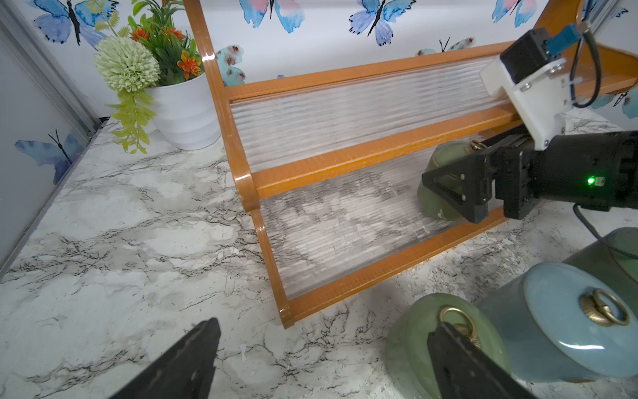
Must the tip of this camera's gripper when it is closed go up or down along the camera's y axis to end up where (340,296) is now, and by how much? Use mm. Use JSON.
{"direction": "down", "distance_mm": 42}

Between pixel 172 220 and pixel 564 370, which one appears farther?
pixel 172 220

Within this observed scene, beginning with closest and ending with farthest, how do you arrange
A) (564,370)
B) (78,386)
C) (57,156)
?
(564,370), (78,386), (57,156)

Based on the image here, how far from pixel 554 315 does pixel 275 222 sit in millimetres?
287

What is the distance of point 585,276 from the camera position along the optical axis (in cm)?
18.7

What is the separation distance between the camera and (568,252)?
304 mm

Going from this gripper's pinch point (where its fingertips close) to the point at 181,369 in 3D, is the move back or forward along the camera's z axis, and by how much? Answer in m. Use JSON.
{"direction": "back", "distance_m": 0.026}

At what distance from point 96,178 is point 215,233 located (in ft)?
0.769

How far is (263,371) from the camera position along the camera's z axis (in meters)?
0.213

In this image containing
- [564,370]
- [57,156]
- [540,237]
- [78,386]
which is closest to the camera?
[564,370]

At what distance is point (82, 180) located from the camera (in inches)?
13.89

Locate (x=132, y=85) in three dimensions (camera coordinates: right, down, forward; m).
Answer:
(-0.237, -0.137, 0.278)

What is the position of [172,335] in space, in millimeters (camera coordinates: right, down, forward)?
(-153, 127, 229)

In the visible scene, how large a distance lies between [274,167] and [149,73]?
258 mm

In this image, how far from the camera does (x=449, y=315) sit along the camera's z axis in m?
0.171

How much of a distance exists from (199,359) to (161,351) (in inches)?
7.91

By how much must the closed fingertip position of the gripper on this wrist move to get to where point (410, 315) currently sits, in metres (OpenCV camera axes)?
(0.072, 0.035, 0.088)

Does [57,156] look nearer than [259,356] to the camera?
No

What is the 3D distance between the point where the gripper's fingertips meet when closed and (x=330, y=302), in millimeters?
146

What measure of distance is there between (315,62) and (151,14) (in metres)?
0.296

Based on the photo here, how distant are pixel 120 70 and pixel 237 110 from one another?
0.187 m

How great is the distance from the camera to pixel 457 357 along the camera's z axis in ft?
0.252

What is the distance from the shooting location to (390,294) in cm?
26.2

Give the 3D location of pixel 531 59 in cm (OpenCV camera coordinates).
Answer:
(18.0, -11.7, 19.3)

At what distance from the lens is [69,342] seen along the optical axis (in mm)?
223

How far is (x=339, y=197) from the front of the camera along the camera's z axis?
346 mm

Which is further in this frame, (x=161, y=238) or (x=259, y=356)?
(x=161, y=238)
